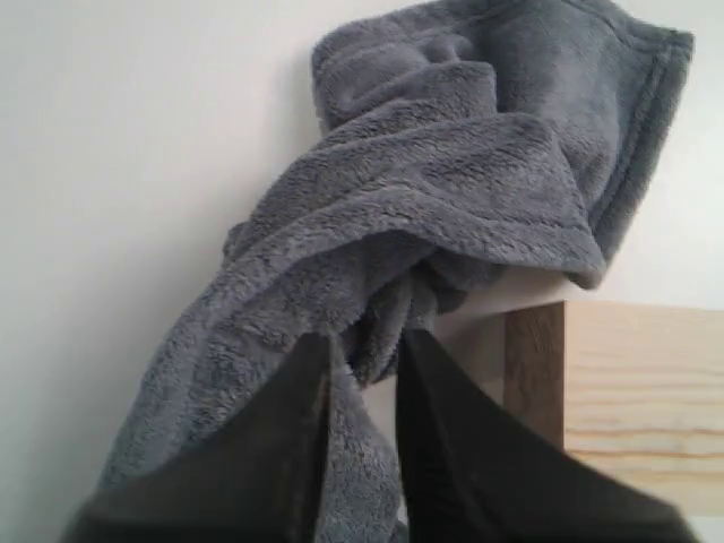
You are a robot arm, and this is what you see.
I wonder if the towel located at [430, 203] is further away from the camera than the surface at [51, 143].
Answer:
No
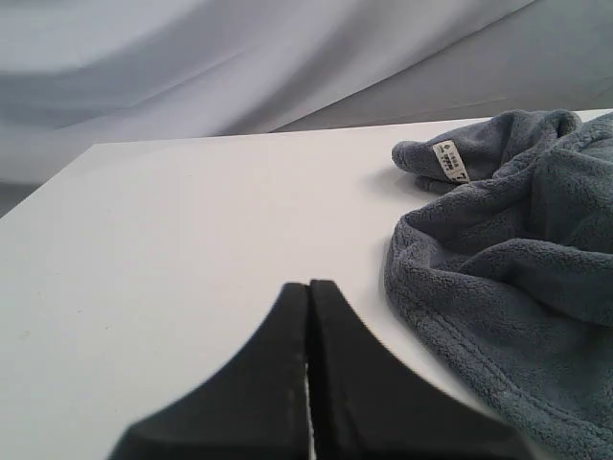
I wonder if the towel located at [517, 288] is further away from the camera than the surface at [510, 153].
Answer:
No
